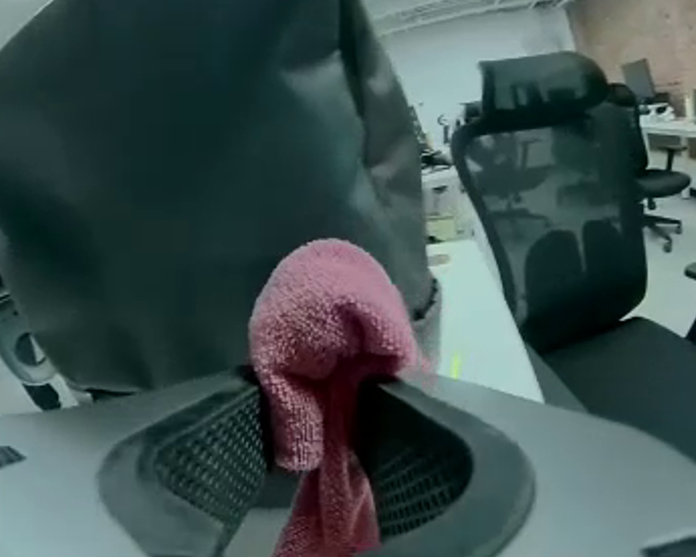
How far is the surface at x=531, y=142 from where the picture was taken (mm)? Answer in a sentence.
The surface at x=531, y=142 lies at roughly 617 mm from the camera.
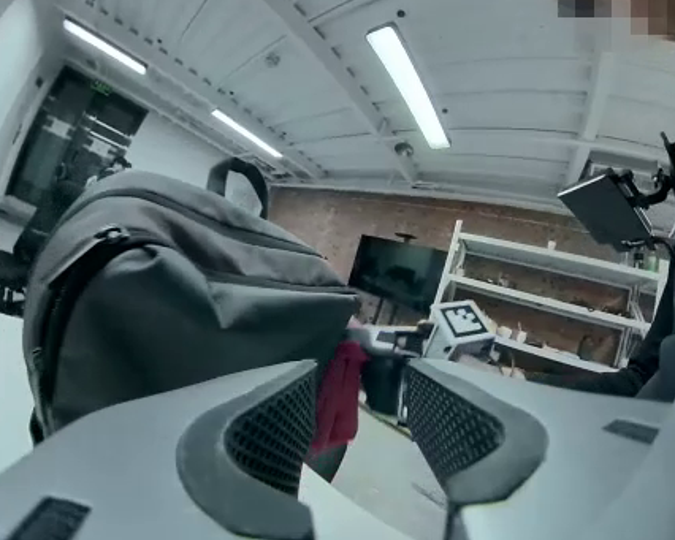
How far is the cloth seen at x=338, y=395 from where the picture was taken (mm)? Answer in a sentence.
The cloth seen at x=338, y=395 lies at roughly 276 mm from the camera.
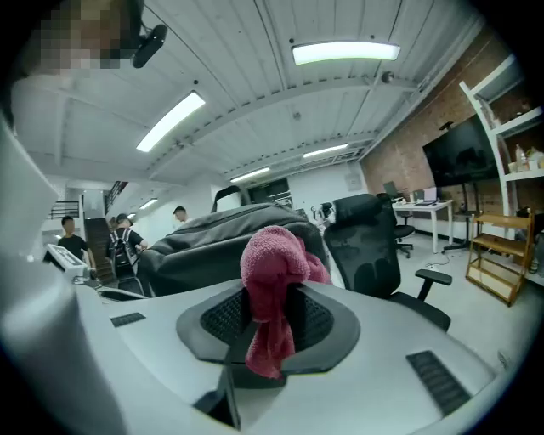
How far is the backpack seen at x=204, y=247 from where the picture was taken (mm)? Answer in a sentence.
The backpack seen at x=204, y=247 lies at roughly 137 mm from the camera.
